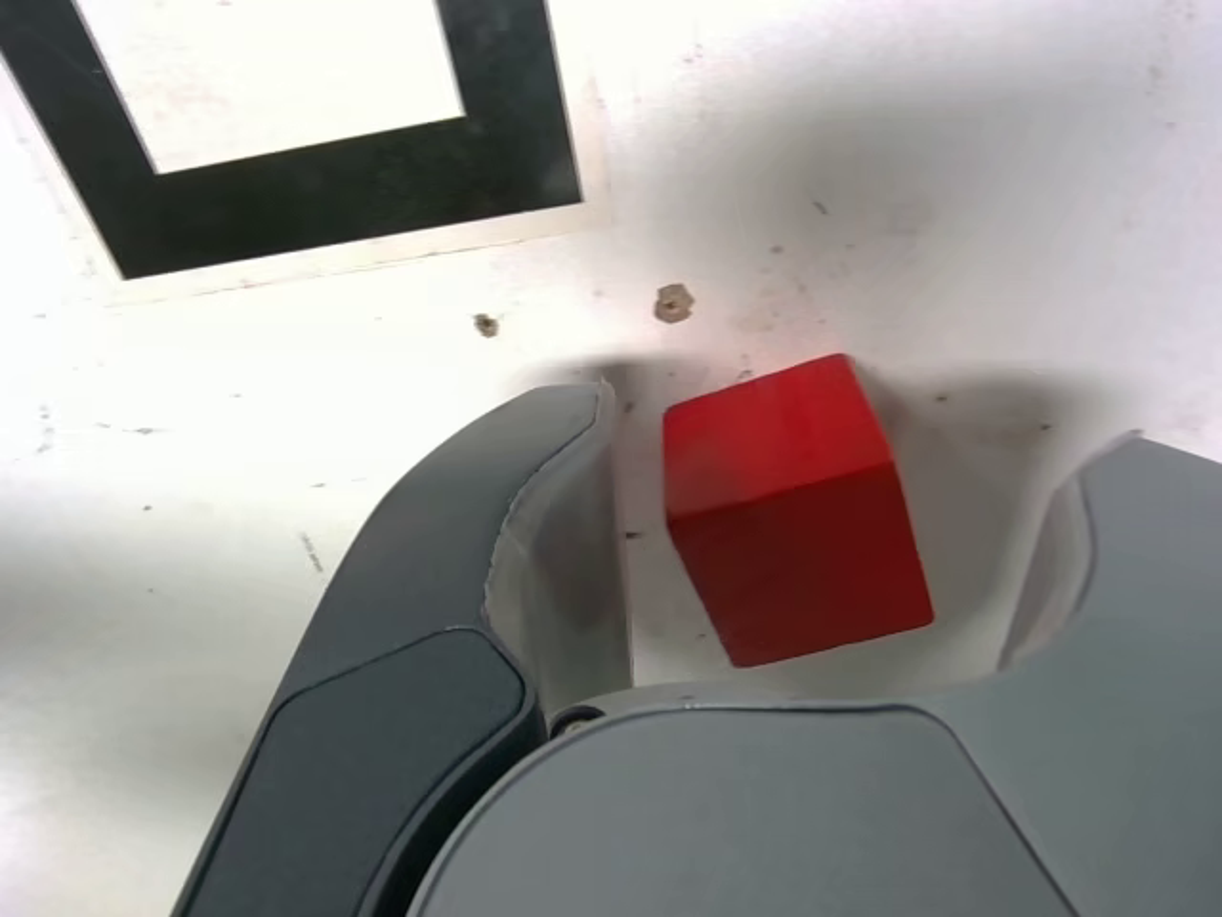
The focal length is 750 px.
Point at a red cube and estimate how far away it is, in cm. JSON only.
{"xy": [787, 514], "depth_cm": 12.2}
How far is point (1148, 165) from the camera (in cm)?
13.0
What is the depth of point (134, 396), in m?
0.17
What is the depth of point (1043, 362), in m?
0.15
